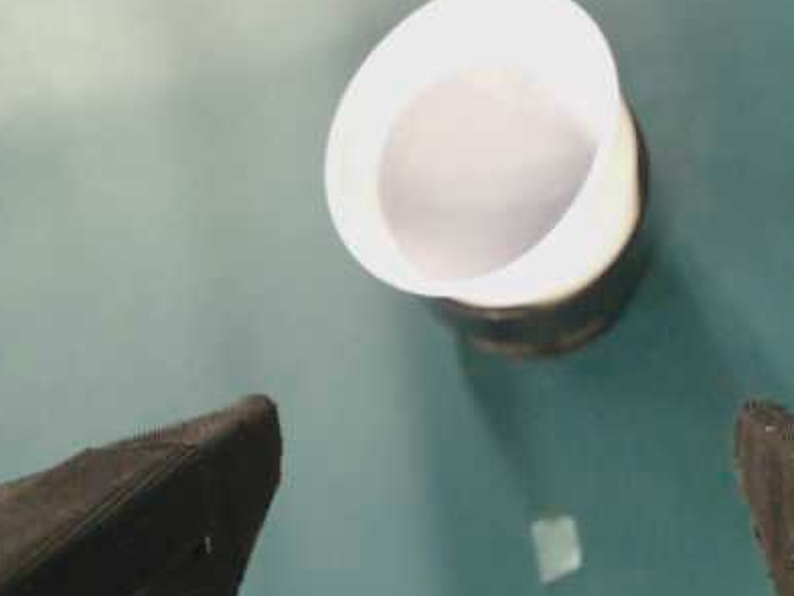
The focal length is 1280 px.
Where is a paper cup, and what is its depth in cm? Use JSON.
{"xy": [485, 157], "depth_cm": 34.7}
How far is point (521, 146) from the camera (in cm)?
34.9
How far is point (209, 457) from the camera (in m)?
0.10
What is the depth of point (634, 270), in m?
0.36
